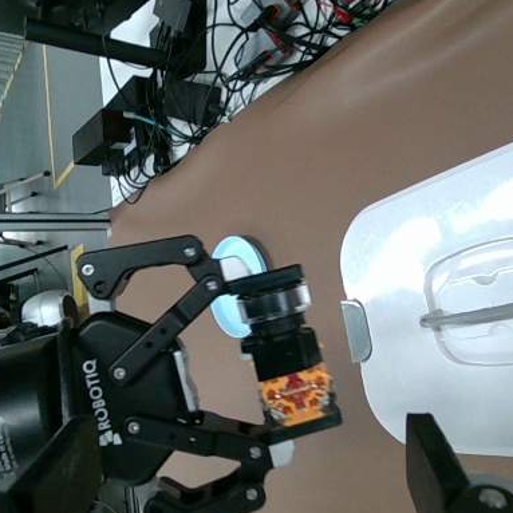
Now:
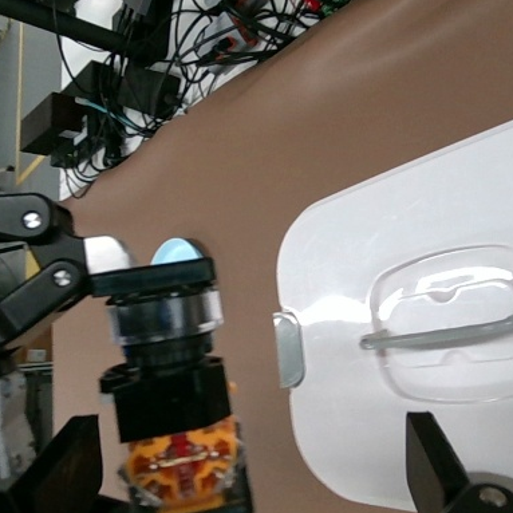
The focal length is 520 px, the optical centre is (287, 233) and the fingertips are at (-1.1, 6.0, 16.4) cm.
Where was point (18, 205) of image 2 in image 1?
[181, 243]
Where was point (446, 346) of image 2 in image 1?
[491, 320]
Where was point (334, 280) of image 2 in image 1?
[392, 271]
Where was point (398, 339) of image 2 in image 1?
[451, 318]
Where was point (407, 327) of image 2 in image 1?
[458, 306]
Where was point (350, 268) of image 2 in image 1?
[405, 260]
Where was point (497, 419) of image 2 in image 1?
out of view
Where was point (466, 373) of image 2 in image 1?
[510, 340]
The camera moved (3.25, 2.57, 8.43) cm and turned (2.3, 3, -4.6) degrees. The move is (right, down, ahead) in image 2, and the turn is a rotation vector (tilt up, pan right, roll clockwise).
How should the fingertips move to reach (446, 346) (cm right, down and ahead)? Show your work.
Match in image 1: (491, 320)
Lens distortion: small
Without the rotation = (491, 320) rotated by (-2.3, -3, 4.6) degrees = (453, 355)
Disparity in y = 355 - 346 = 9 px, too small to triangulate
Estimated depth: about 34.5 cm
Right of the camera = (x - centre x) * depth / focal length = (446 - 287) * 34.5 / 520 = 10.5 cm
Down from the camera = (y - centre y) * depth / focal length = (346 - 233) * 34.5 / 520 = 7.5 cm
From the fingertips = (right, down, depth) - fingertips = (10.5, 7.5, 34.5) - (-1.1, 6.0, 16.4) = (11.6, 1.5, 18.1) cm
If I closed now, would that point be between the fingertips? no
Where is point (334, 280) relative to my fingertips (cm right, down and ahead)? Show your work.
Match in image 1: (392, 271)
Lens distortion: small
Without the rotation = (392, 271) rotated by (-2.3, -3, 4.6) degrees = (360, 299)
Disparity in x = 360 - 334 = 26 px
Pixels from centre = 360 - 287 = 73 px
Depth = (focal length * move right - pixels from centre * move ahead) / disparity = (520 * 3.25 - 73 * 8.43) / 26 = (1690 - 615.39) / 26 = 1074.61 / 26 = 41.3 cm
Right of the camera = (x - centre x) * depth / focal length = (334 - 287) * 41.3 / 520 = 3.7 cm
Down from the camera = (y - centre y) * depth / focal length = (280 - 233) * 41.3 / 520 = 3.7 cm
From the fingertips = (right, down, depth) - fingertips = (3.7, 3.7, 41.3) - (-1.1, 6.0, 16.4) = (4.8, -2.3, 24.9) cm
If I closed now, would that point be between the fingertips? no
